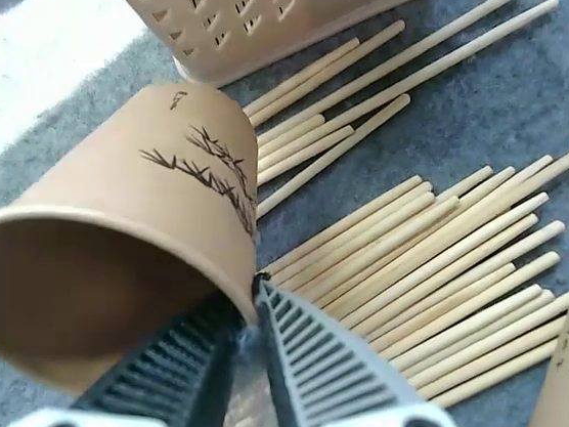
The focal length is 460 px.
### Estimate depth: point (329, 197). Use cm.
22.8 cm.

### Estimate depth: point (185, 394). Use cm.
8.9 cm.

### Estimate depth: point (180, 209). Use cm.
10.6 cm.

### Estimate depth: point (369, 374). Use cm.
9.3 cm.

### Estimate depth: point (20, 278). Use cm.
12.4 cm.

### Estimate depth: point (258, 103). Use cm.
23.4 cm.

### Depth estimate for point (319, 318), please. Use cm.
11.1 cm.

